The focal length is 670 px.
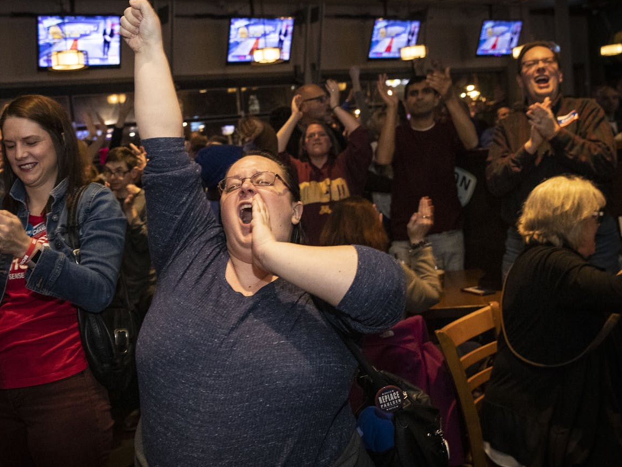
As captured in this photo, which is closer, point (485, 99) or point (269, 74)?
point (269, 74)

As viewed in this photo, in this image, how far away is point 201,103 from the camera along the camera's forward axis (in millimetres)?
10112

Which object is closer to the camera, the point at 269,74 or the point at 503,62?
the point at 269,74

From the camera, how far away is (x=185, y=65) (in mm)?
9993

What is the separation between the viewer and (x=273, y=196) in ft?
5.26

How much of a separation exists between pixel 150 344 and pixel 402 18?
10.9 metres

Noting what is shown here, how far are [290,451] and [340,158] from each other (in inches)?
115

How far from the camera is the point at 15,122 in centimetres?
197

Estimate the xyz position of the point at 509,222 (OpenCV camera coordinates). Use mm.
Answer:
(1037, -59, 3537)

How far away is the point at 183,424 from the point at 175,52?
922cm

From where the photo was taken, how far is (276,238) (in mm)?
1607

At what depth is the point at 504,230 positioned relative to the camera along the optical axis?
4507mm

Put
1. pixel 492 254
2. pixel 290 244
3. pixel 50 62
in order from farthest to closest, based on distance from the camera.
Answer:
pixel 50 62, pixel 492 254, pixel 290 244

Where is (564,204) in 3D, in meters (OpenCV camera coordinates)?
(0.94, -0.11, 2.53)

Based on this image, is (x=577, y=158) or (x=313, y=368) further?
(x=577, y=158)

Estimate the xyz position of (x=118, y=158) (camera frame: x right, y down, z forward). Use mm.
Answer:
(-1159, -454, 3989)

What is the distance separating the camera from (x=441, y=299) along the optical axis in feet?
11.0

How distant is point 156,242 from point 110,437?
742mm

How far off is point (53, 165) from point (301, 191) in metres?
2.13

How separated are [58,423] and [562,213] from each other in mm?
1875

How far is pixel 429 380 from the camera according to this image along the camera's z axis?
2.58 m

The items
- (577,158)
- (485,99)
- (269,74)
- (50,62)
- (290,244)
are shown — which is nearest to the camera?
(290,244)

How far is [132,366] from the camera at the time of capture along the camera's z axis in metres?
2.00
